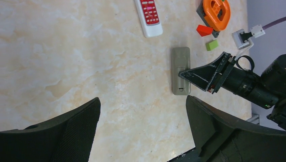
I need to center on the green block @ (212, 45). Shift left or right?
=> right
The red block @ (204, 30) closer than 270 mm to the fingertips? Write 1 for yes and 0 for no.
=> 0
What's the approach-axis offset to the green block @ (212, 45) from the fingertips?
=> about 33.9 cm
